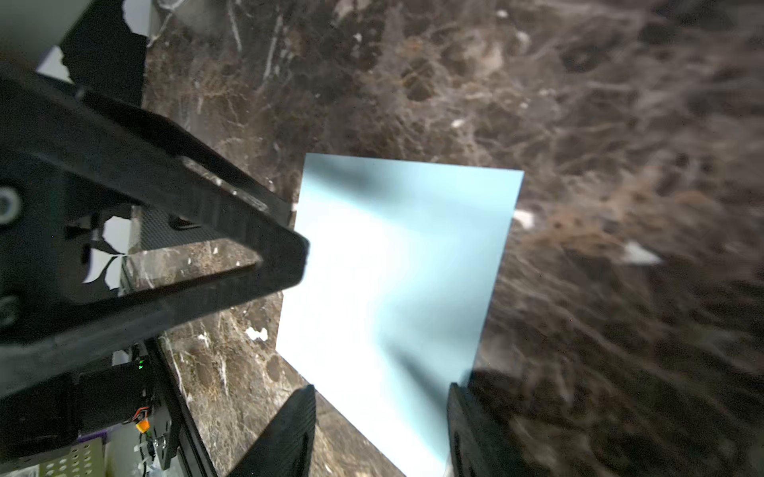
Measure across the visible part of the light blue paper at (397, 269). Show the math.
True size ~ 11.9 cm
Opposite edges: (370, 441), (414, 162)
Size in the image = sqrt((414 - 370)**2 + (441 - 162)**2) = 282 px
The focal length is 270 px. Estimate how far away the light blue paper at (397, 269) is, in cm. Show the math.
Distance from the camera = focal length * true size / size in the image = 270 * 11.9 / 282 = 11.4 cm
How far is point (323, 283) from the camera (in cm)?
14.6
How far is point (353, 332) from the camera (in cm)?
13.1
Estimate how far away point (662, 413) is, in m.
0.07
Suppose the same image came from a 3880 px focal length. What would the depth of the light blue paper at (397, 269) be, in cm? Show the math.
Distance from the camera = focal length * true size / size in the image = 3880 * 11.9 / 282 = 163.7 cm
